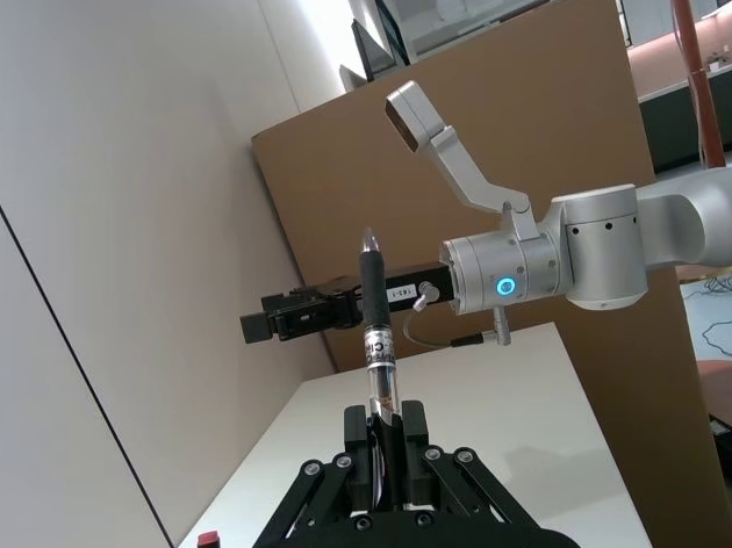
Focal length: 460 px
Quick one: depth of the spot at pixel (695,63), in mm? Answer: approximately 1081mm
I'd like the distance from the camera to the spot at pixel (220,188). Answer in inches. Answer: approximately 32.8in
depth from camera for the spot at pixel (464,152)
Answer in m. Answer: approximately 0.329m
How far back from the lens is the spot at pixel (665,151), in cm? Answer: approximately 182.7cm
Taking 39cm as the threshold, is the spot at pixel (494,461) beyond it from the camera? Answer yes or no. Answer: yes
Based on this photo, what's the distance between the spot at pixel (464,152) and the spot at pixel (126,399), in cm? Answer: approximately 46.3cm
